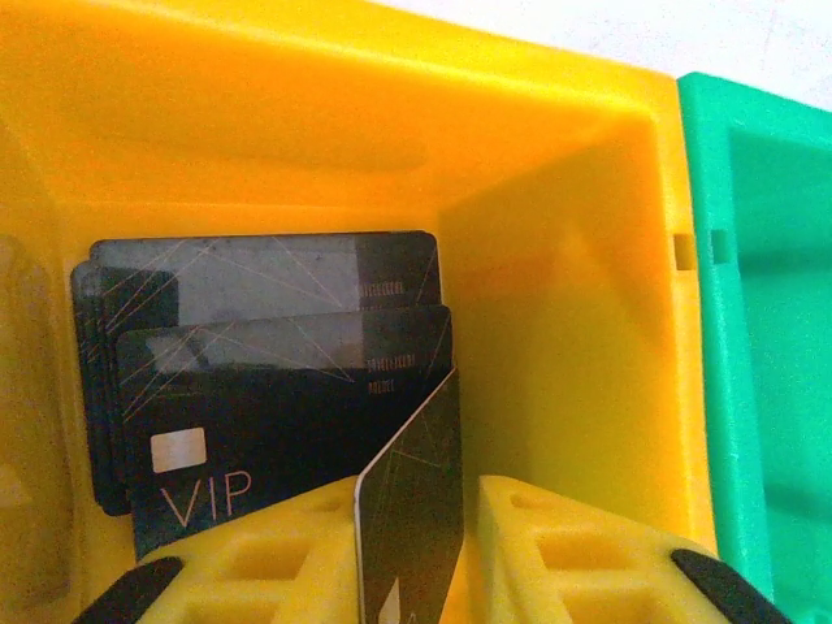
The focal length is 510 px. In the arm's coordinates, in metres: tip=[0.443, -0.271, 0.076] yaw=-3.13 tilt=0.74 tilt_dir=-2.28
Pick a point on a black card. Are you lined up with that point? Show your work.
Black card: pixel (419, 482)
Spot straight below the gripper: (419, 499)
Gap right in the image ~ 0.001 m
Gap up in the image ~ 0.002 m
Image right, in the arm's axes = (cos(yaw), sin(yaw)) = (cos(-3.13), sin(-3.13)) = (-1.000, -0.012)
Image up, in the arm's axes = (-sin(yaw), cos(yaw)) = (0.012, -1.000)
Move = gap right * image right + gap up * image up = 0.001 * (-1.000, -0.012) + 0.002 * (0.012, -1.000) = (-0.001, -0.002) m
New position = tip + move = (0.443, -0.271) + (-0.001, -0.002) = (0.442, -0.273) m
Length of the move = sqrt((-0.001)**2 + (-0.002)**2) = 0.002 m
Lined up (within 0.02 m)? 0.002 < 0.02, so yes
